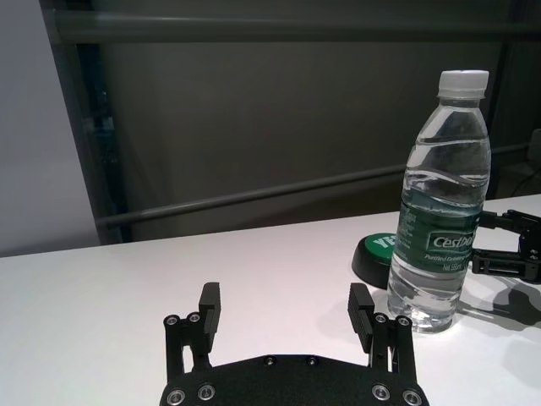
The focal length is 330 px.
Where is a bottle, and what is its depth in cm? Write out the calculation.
Location: (439, 228)
Opposite edges: (415, 331), (468, 70)
Span in pixels = √((468 - 415)² + (331 - 70)²) = 266 px
Actual span ≈ 23.7 cm
Depth = focal length · actual span / span in pixels = 330 · 23.7 / 266 = 29.4 cm
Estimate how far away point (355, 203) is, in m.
1.200
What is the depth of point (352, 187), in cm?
116.9
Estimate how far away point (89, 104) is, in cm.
78.2
